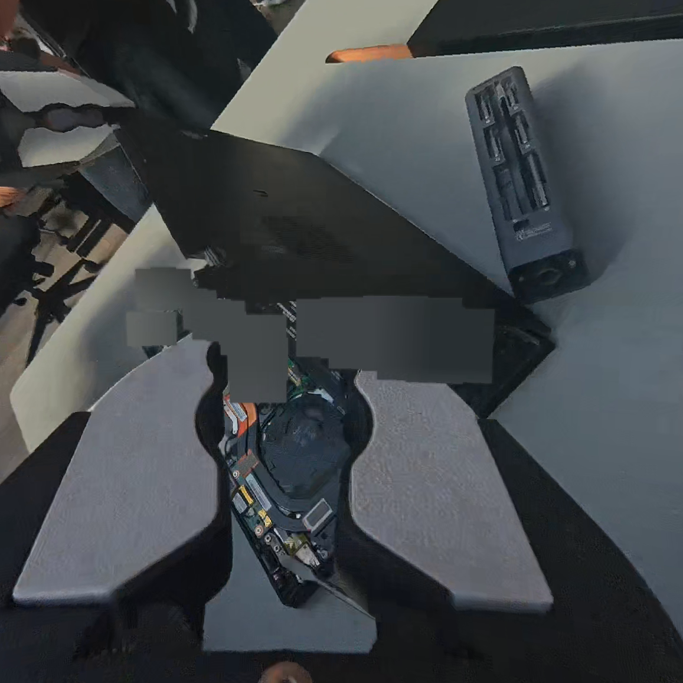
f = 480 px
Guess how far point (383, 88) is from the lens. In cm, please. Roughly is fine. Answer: about 50cm
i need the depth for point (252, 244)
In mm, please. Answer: about 222mm
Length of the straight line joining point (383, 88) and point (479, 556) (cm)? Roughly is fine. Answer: about 51cm
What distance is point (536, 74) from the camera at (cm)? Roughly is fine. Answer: about 40cm
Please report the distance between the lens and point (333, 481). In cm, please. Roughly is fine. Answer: about 29cm
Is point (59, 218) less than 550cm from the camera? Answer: yep
